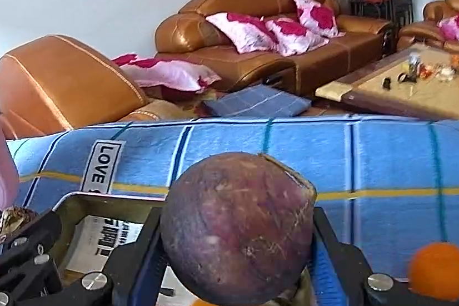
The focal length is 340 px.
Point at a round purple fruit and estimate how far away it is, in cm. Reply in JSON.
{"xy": [239, 236], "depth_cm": 9.1}
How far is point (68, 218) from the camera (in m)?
0.262
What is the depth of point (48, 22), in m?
1.882
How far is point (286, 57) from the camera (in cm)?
216.4
